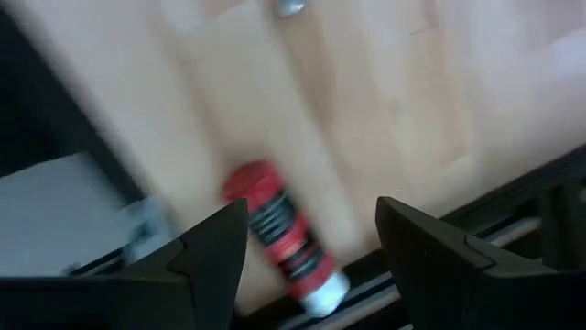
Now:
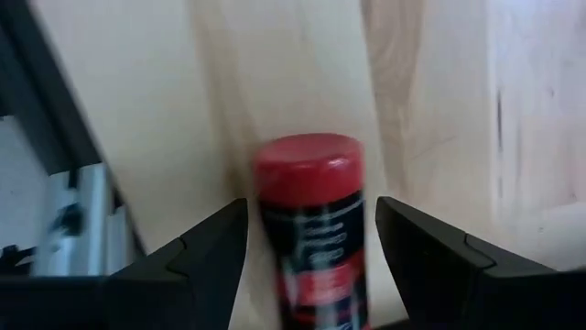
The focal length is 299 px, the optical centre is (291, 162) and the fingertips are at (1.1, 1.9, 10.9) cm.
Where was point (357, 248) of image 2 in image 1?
[296, 218]
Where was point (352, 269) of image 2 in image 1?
[299, 229]
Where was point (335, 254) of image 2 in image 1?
[283, 227]
